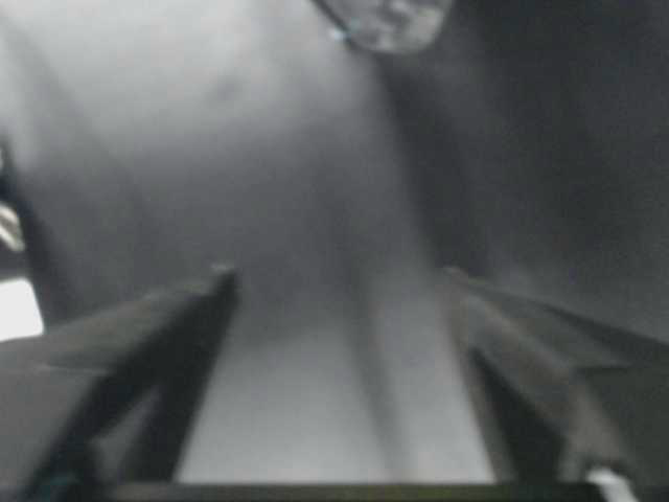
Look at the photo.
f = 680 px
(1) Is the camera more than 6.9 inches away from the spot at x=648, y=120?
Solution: yes
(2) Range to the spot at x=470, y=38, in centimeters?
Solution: I'd estimate 41.0 centimeters.
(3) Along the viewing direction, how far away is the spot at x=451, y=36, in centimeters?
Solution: Its depth is about 41.3 centimeters.
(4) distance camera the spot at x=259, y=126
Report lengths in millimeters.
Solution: It's about 455 millimeters away.
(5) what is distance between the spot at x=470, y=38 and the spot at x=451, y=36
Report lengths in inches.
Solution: Roughly 0.5 inches in a straight line.
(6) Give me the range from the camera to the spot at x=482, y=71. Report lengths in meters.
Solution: Around 0.408 meters.
